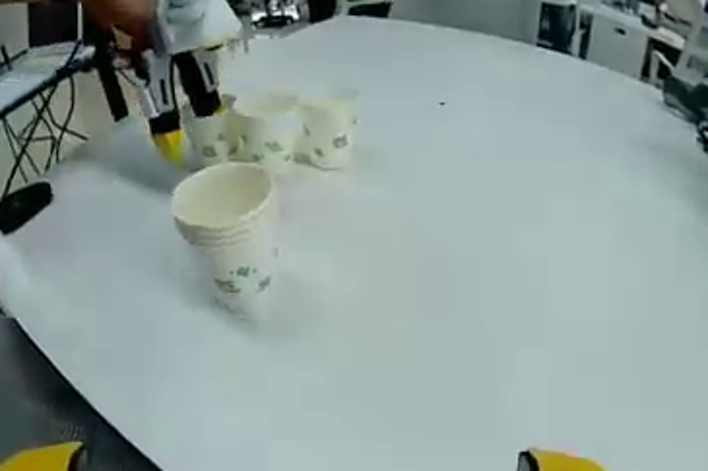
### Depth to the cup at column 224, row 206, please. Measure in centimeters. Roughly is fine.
Around 31 centimeters

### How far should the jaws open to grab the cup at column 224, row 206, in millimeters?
Around 57 millimeters

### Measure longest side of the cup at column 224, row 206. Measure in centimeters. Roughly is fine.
Around 10 centimeters

